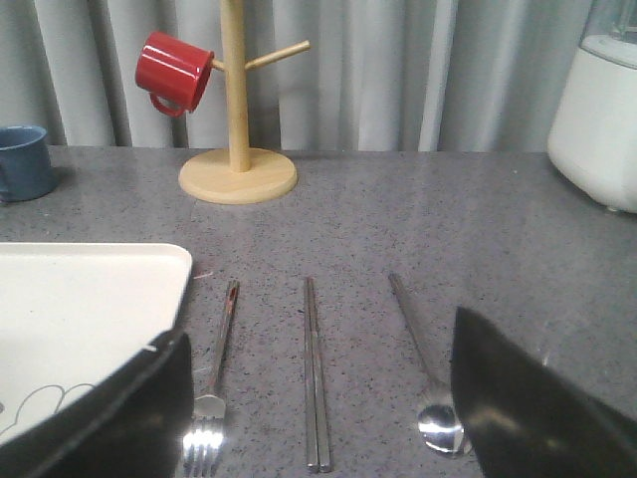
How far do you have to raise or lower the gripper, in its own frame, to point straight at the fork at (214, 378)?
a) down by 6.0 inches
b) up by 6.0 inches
a
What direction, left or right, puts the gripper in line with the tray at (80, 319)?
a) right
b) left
b
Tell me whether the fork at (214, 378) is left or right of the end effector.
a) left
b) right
a
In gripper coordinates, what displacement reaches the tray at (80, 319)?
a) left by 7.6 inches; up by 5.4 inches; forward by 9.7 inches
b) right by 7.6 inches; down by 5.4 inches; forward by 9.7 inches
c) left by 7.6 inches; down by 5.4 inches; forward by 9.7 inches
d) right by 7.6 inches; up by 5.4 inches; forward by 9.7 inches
c
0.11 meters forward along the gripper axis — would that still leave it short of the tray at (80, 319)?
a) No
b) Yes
b
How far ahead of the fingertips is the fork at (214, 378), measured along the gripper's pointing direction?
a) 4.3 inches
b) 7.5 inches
b
